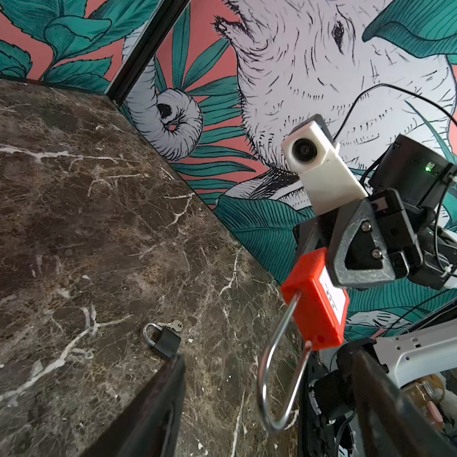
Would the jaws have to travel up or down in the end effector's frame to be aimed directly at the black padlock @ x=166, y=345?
down
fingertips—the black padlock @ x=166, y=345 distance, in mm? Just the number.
280
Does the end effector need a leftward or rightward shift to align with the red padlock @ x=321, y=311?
right
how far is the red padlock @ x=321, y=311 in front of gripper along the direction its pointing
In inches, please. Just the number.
1.4
